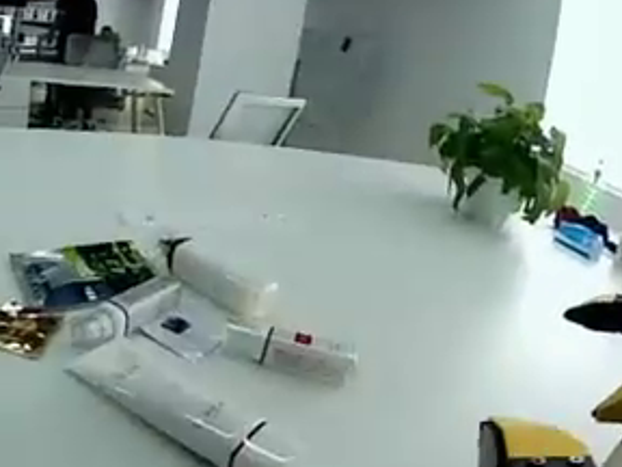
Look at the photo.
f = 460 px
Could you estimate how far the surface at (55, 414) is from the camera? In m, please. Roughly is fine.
0.27
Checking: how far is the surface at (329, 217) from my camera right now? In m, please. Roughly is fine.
0.84
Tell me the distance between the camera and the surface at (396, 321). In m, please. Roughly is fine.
0.53
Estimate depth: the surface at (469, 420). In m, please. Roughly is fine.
0.38
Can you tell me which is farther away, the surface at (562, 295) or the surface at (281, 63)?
surface at (281, 63)
